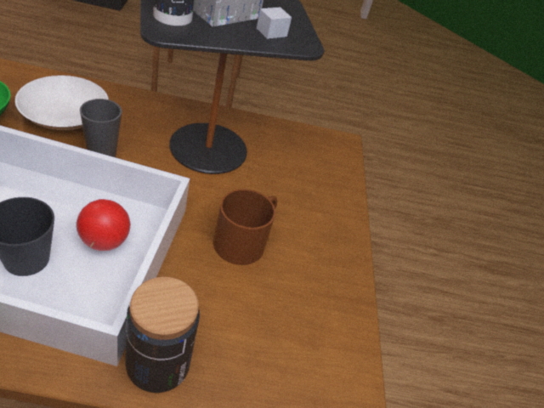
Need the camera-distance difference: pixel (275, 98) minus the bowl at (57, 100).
70.3 inches
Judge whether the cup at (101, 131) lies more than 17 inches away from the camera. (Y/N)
Y
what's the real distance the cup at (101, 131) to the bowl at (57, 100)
9.2 inches
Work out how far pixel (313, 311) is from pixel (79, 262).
14.1 inches
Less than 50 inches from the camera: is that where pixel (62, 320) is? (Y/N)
Y
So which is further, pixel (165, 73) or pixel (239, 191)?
pixel (165, 73)
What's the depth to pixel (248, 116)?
43.6 inches
